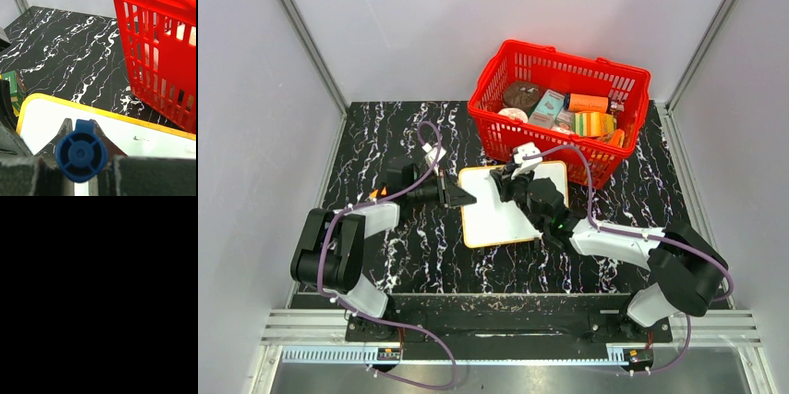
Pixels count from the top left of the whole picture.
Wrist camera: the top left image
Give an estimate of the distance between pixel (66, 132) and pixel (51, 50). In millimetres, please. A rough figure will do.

471

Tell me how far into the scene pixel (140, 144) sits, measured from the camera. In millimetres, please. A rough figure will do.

200

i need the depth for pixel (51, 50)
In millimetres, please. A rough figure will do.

547

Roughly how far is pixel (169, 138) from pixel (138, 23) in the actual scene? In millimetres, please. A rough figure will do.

145

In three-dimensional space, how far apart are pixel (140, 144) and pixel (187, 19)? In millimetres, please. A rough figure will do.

126

